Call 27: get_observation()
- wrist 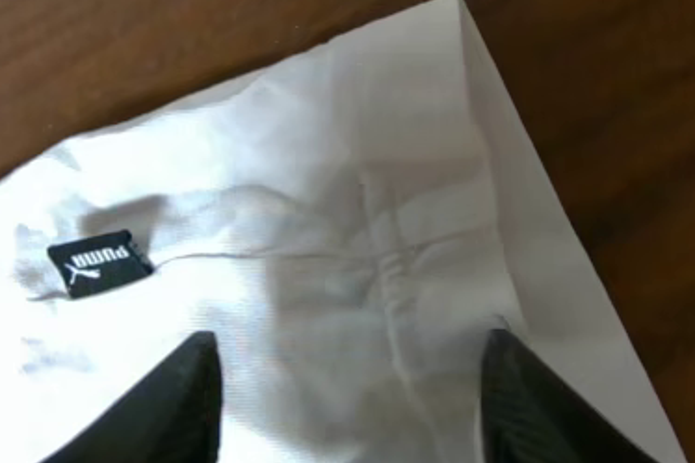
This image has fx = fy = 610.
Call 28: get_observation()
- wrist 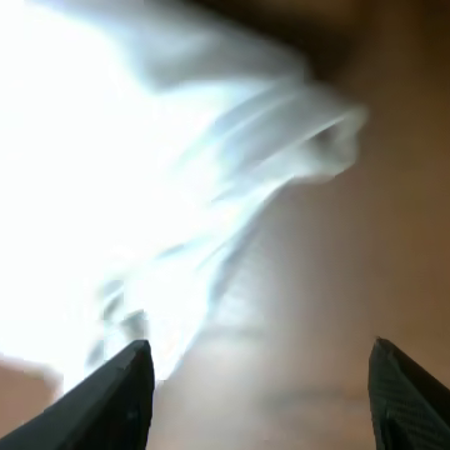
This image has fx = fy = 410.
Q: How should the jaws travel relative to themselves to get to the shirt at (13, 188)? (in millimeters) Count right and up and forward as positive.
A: -128, 2, 123
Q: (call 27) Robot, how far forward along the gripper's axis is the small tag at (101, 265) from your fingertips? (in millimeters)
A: 23
